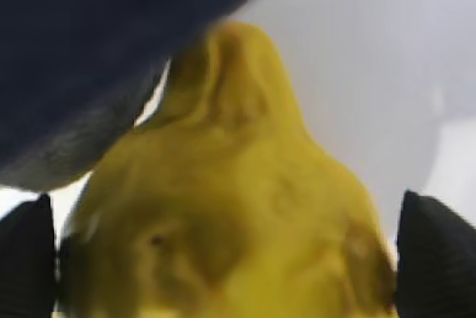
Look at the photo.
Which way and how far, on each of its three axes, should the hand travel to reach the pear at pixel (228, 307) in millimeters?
Right 0 millimetres / down 1 millimetre / back 18 millimetres
